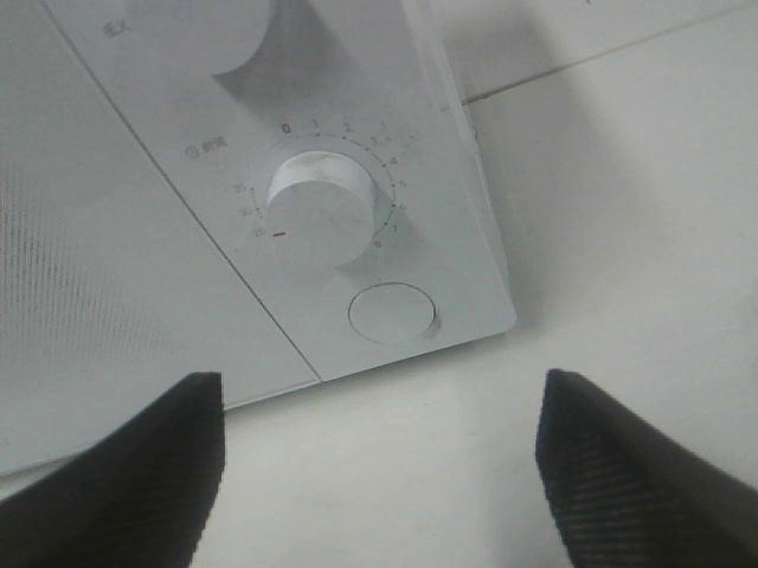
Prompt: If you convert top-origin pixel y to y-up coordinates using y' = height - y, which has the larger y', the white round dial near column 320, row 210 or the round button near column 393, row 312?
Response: The white round dial

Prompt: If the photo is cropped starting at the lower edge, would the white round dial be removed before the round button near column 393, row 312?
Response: No

